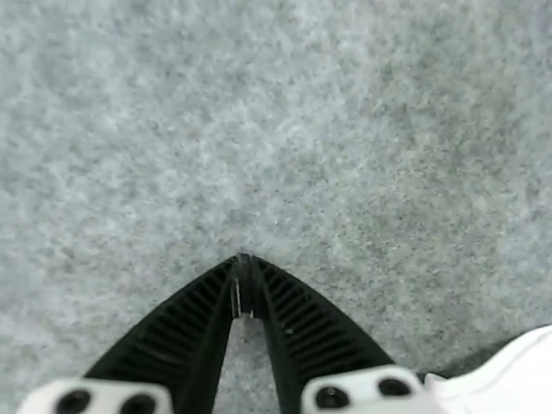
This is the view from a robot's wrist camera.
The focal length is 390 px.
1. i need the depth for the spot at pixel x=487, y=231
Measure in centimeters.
13.2 cm
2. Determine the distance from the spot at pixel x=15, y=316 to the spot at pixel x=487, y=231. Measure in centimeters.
14.9 cm
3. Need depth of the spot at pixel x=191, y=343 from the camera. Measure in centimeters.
9.1 cm
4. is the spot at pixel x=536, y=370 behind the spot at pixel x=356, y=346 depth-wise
yep
